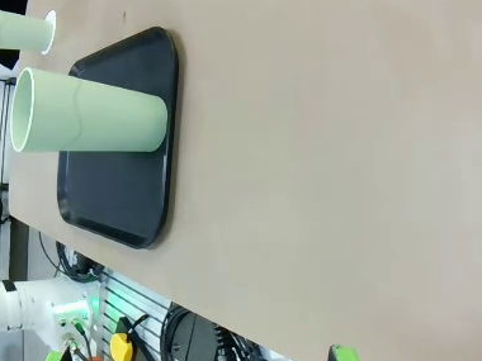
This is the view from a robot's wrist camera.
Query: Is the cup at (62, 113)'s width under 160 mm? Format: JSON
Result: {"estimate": true}
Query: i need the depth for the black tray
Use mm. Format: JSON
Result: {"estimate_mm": 614}
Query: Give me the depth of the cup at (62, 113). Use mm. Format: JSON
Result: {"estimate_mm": 421}
